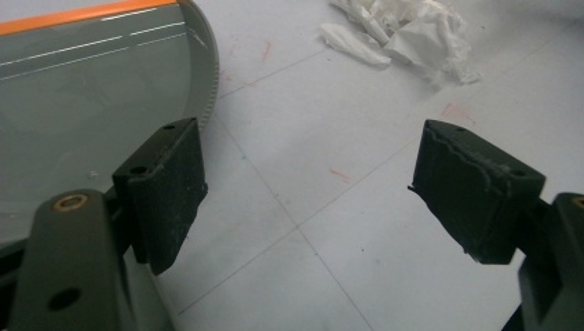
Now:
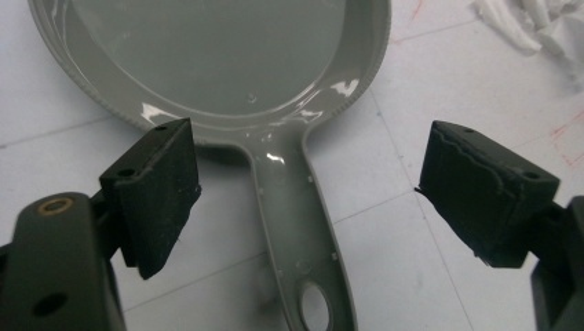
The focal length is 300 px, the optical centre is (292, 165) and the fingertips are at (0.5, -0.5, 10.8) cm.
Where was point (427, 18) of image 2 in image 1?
[278, 57]
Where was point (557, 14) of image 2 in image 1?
[392, 30]
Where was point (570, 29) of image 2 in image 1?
[408, 40]
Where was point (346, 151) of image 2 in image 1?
[213, 204]
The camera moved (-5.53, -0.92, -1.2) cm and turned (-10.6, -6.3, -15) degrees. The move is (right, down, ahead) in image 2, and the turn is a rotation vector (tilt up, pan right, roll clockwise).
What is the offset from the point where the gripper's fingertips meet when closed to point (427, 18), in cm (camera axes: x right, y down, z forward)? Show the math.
In image 1: (278, 57)
Lens distortion: small
Corrected for the turn = (278, 57) rotated by (10.6, 6.3, 15) degrees = (350, -7)
Parallax in x = 350 - 427 = -77 px
Pixels from centre = 350 - 292 = 58 px
Depth = (focal length × move right - pixels from centre × move ahead) / parallax = (300 × (-5.53) - 58 × (-1.2)) / (-77) = (-1659 - (-69.6)) / (-77) = -1589.4 / (-77) = 20.6 cm
Right of the camera ≈ 9.4 cm
Down from the camera ≈ -10.2 cm
From the fingertips = (right, down, depth) - fingertips = (9.4, -10.2, 20.6) - (0.5, -0.5, 10.8) = (8.9, -9.7, 9.8) cm
Between the fingers? no
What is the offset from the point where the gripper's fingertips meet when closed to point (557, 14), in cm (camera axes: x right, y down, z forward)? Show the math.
In image 1: (392, 30)
Lens distortion: small
Corrected for the turn = (392, 30) rotated by (10.6, 6.3, 15) degrees = (488, -11)
Parallax in x = 488 - 557 = -69 px
Pixels from centre = 488 - 292 = 196 px
Depth = (focal length × move right - pixels from centre × move ahead) / parallax = (300 × (-5.53) - 196 × (-1.2)) / (-69) = (-1659 - (-235.2)) / (-69) = -1423.8 / (-69) = 20.6 cm
Right of the camera ≈ 18.3 cm
Down from the camera ≈ -10.5 cm
From the fingertips = (right, down, depth) - fingertips = (18.3, -10.5, 20.6) - (0.5, -0.5, 10.8) = (17.8, -10.0, 9.8) cm
Between the fingers? no
